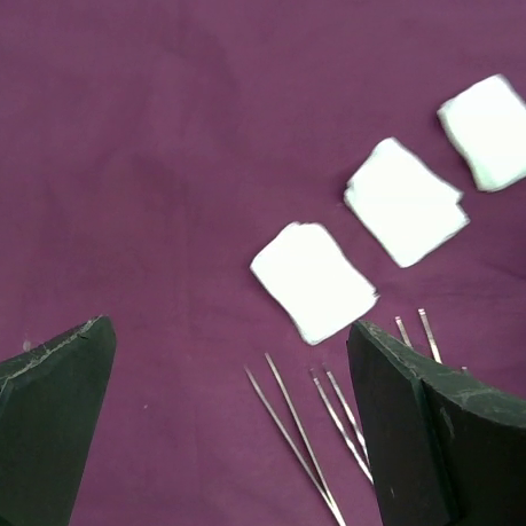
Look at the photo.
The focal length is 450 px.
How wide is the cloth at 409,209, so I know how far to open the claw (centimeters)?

Approx. 7.3 cm

